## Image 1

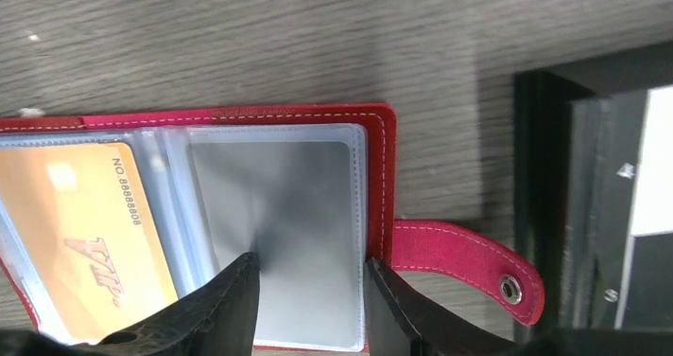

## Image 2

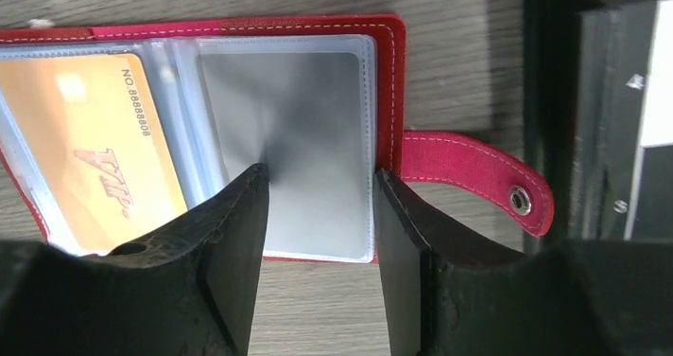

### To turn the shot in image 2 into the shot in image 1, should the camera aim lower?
no

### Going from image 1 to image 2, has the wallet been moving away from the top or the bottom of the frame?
the bottom

